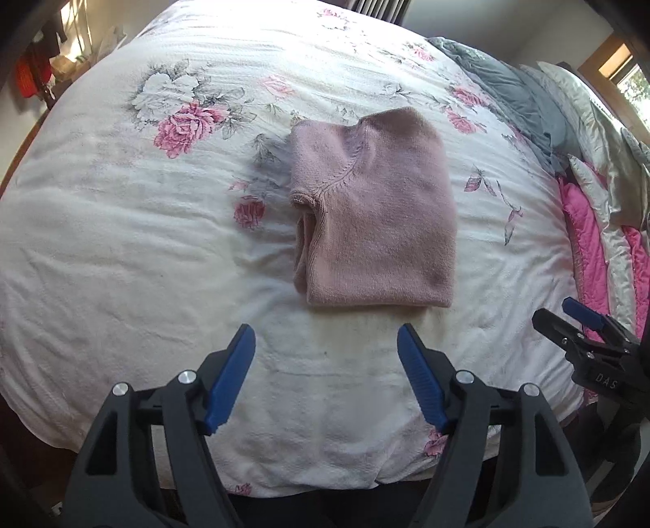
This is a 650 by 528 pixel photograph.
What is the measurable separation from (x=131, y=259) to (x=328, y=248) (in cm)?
22.0

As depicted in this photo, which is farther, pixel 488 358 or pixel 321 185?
pixel 488 358

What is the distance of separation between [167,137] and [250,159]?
0.439 feet

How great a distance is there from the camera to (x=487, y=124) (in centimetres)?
46.8

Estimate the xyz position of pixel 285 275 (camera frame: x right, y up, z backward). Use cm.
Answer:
(-4.6, -0.9, -28.1)

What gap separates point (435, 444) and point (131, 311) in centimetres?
43.3

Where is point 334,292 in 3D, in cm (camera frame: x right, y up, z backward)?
(0.9, -2.6, -26.1)

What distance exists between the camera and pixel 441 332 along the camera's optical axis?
30.8cm

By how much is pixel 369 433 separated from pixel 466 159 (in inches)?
19.54

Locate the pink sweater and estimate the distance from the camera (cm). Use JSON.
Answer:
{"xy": [378, 219], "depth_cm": 27.9}

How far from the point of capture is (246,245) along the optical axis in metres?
0.27

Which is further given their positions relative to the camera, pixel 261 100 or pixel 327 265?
pixel 261 100

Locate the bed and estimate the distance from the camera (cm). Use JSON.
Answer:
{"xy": [122, 228], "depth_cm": 21.3}

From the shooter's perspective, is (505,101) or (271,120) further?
(505,101)

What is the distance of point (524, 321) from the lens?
0.36m

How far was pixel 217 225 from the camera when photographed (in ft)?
0.86

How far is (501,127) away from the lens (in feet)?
1.60

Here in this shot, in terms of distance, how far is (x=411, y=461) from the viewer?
0.878 feet

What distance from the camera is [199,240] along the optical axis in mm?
248
